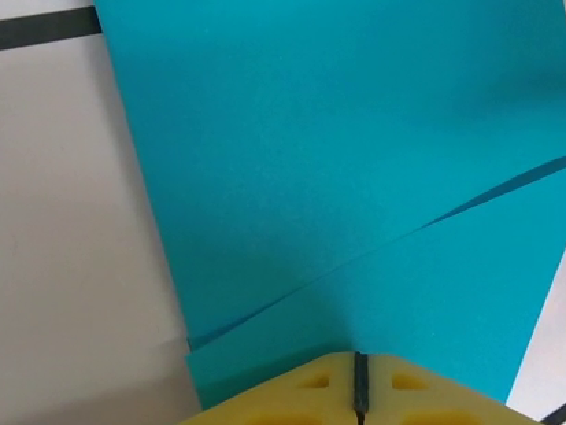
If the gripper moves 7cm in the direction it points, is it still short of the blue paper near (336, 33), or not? No.
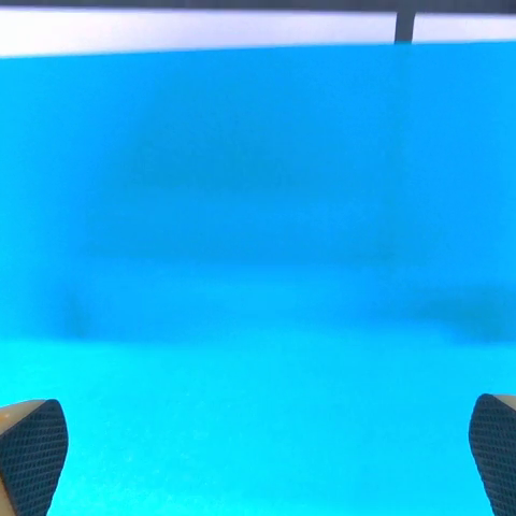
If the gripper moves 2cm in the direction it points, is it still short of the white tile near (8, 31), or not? Yes.
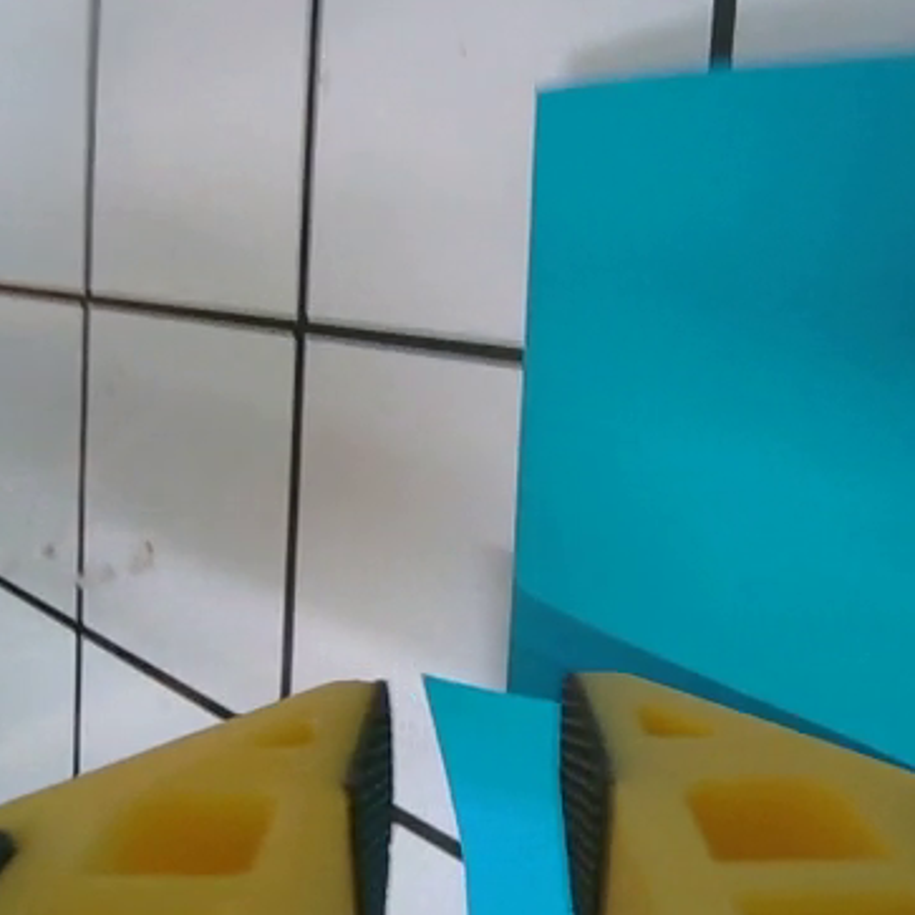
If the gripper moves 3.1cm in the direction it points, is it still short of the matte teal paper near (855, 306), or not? Yes.
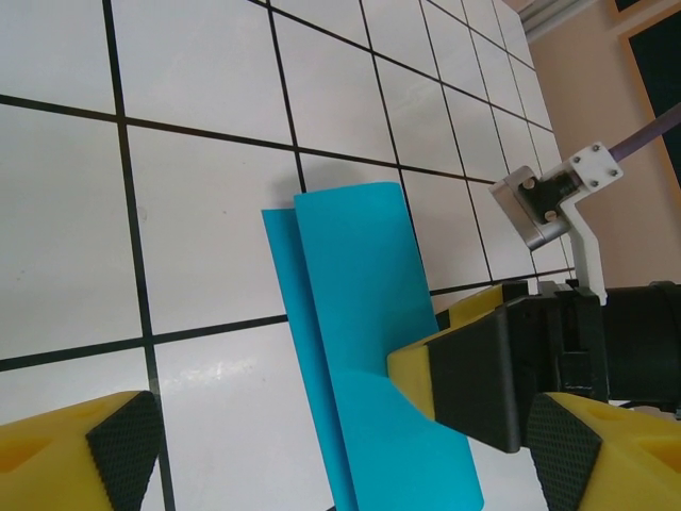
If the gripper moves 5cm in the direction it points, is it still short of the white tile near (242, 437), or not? Yes.
